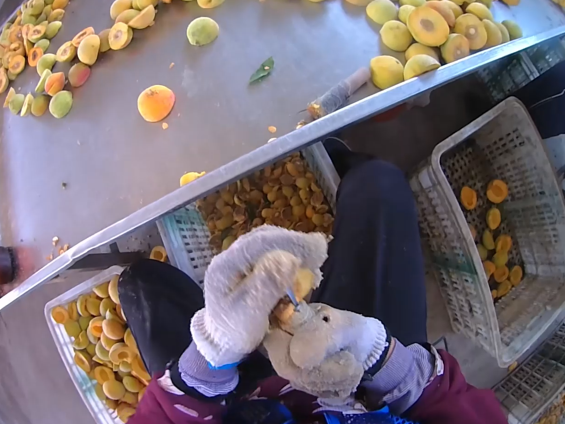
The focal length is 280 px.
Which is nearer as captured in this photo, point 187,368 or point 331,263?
point 187,368

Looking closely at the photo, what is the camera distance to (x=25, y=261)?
1.437 feet

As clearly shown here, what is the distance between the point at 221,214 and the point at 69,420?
1.33 meters

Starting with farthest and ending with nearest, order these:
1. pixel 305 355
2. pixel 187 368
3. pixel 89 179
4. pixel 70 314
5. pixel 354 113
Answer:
pixel 70 314
pixel 89 179
pixel 354 113
pixel 187 368
pixel 305 355

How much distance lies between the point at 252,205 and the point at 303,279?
537mm

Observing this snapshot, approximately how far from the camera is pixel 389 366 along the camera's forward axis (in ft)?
0.87

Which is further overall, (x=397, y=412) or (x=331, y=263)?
(x=331, y=263)

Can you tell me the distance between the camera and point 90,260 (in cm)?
53.6

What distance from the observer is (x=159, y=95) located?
1.274 ft

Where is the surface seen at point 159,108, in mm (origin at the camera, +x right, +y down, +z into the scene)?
(-193, -167, 399)

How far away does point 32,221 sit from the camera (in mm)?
439

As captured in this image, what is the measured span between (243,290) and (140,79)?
1.477 ft

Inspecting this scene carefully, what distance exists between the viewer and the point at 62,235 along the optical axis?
427 millimetres

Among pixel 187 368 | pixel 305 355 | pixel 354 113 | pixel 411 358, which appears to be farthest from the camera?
pixel 354 113

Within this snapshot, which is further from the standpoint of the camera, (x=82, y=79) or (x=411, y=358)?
(x=82, y=79)

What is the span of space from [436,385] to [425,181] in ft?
1.41

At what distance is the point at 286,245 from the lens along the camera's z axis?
0.20m

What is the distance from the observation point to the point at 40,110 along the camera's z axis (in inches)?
17.42

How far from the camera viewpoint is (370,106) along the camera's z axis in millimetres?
335

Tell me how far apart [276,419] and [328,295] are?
17.6 centimetres

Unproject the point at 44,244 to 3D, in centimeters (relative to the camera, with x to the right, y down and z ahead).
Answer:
(-49.0, 7.3, 43.3)

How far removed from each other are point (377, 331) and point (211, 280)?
0.589 ft

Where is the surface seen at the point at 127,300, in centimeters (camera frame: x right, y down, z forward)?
(-25.5, 15.3, 40.8)
